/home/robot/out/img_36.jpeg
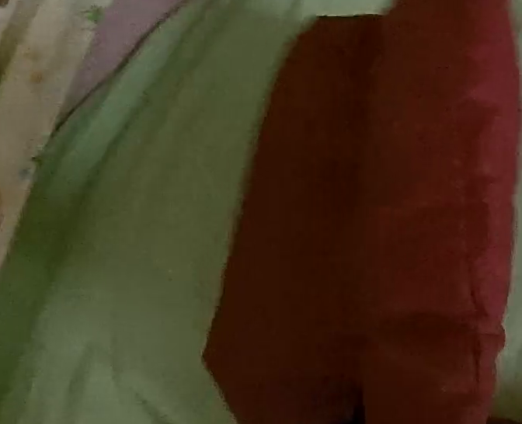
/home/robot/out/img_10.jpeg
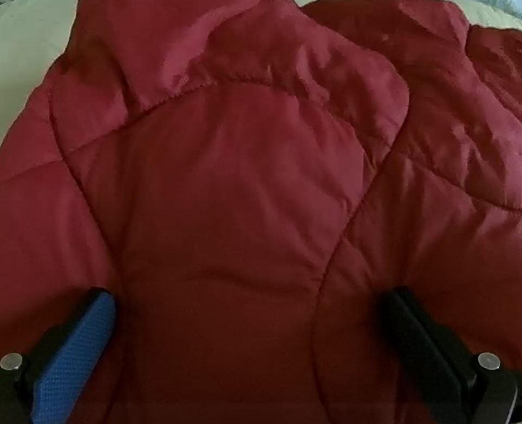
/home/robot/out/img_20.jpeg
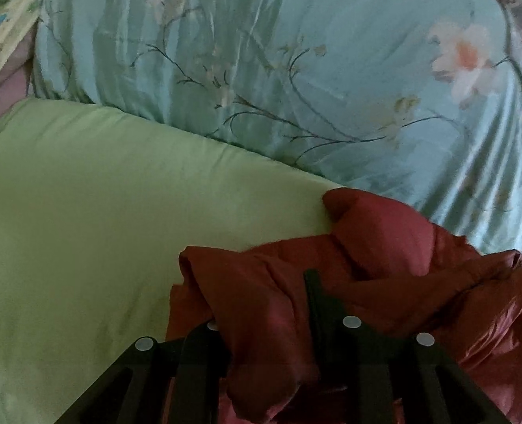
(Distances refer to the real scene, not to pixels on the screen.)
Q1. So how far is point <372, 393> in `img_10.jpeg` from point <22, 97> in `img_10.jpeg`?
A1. Point <22, 97> in `img_10.jpeg` lies at a distance from point <372, 393> in `img_10.jpeg` of about 37.2 centimetres.

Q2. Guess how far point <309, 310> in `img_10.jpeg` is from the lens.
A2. In camera coordinates, point <309, 310> in `img_10.jpeg` has a depth of 10.0 centimetres.

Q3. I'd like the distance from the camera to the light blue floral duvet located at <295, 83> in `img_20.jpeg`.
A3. The z-distance from the camera to the light blue floral duvet located at <295, 83> in `img_20.jpeg` is 22.3 centimetres.

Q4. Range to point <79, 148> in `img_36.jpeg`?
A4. The distance between the lens and point <79, 148> in `img_36.jpeg` is 26.4 centimetres.

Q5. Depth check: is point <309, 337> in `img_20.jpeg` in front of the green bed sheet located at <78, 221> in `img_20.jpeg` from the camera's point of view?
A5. yes

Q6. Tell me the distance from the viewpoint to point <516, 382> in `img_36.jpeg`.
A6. The distance between the lens and point <516, 382> in `img_36.jpeg` is 12.3 centimetres.

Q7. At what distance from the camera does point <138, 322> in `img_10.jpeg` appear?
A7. The distance between the camera and point <138, 322> in `img_10.jpeg` comes out to 10.1 centimetres.

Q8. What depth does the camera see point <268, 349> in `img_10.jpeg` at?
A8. The distance between the camera and point <268, 349> in `img_10.jpeg` comes out to 9.4 centimetres.

